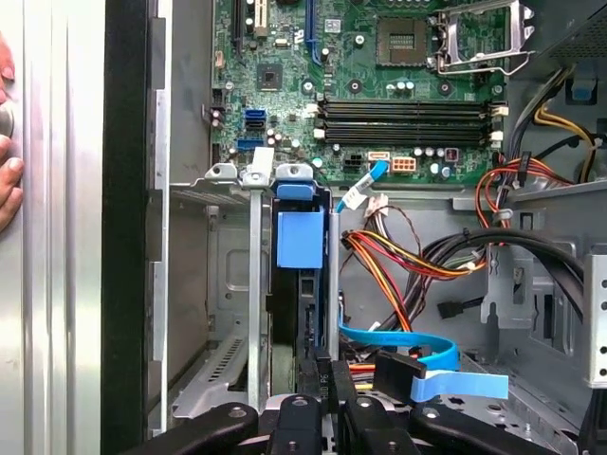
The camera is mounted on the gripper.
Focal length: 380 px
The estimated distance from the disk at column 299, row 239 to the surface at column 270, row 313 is 39 mm.
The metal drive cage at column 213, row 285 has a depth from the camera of 332 mm.
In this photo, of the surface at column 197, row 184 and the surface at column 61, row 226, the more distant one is the surface at column 61, row 226.
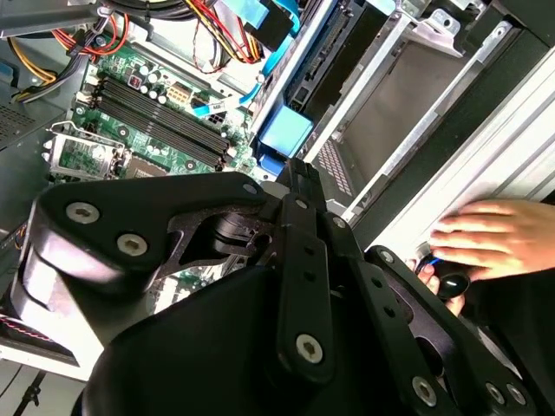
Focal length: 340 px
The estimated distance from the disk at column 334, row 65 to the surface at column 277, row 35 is 67 mm.
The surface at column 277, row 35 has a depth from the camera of 131 mm.
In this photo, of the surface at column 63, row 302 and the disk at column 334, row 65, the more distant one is the disk at column 334, row 65.
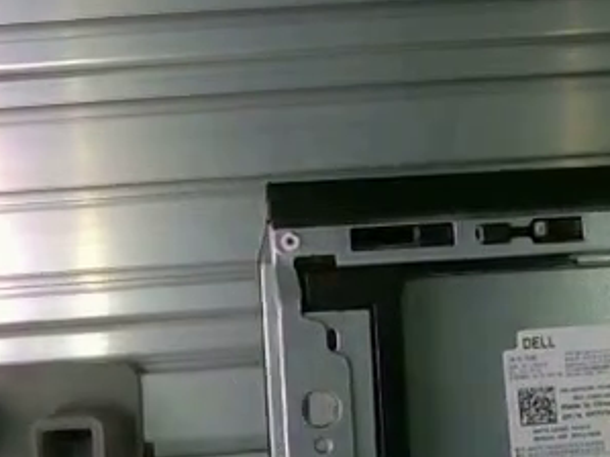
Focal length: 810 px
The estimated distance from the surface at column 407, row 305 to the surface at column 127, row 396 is 186 mm.
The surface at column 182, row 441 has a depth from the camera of 361 mm.
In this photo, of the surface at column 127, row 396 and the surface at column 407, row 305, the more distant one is the surface at column 127, row 396.
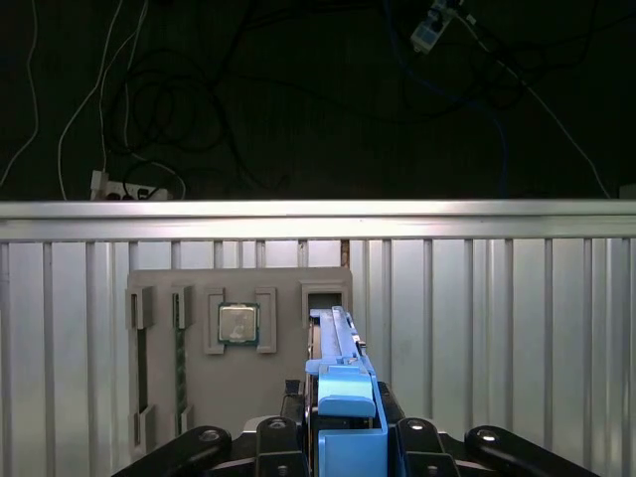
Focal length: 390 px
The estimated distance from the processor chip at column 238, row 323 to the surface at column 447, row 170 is 1030 mm.
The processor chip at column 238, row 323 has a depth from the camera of 349 mm.
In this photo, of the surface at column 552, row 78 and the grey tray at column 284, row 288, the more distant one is the surface at column 552, row 78.
